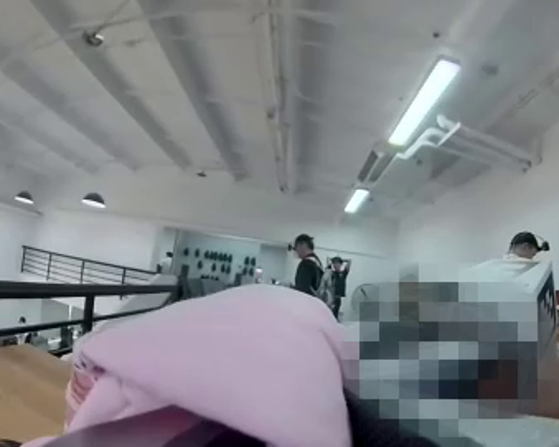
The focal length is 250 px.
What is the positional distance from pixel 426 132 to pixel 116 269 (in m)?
6.941

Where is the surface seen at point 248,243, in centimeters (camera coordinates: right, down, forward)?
(-74.7, 46.2, 592.0)

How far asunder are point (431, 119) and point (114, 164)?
7072 mm

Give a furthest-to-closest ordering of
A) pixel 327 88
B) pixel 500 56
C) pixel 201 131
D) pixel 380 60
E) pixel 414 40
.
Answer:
pixel 201 131 → pixel 327 88 → pixel 380 60 → pixel 414 40 → pixel 500 56

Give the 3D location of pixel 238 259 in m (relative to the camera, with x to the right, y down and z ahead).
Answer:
(-0.989, 0.850, 5.899)

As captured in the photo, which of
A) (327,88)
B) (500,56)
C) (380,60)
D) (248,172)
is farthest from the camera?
(248,172)

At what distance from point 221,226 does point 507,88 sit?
5.582 metres

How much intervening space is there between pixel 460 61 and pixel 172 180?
19.804 feet

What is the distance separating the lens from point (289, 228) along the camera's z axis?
18.835 ft

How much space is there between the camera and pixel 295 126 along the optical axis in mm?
3557

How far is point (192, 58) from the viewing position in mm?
2867

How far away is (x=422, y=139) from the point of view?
2252 millimetres

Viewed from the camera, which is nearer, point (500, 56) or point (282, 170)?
point (500, 56)

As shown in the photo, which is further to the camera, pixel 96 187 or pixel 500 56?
pixel 96 187

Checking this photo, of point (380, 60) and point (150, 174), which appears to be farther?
point (150, 174)

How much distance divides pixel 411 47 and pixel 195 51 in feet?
7.877

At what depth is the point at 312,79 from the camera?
2.800 metres

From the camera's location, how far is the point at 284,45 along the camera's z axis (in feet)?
7.449

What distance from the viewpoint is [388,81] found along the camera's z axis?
245.8 centimetres

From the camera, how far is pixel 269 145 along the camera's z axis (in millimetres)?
4563

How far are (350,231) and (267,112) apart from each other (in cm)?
330.1

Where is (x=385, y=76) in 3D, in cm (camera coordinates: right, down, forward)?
(109.5, -164.6, 241.7)

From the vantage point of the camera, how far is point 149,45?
8.977 feet
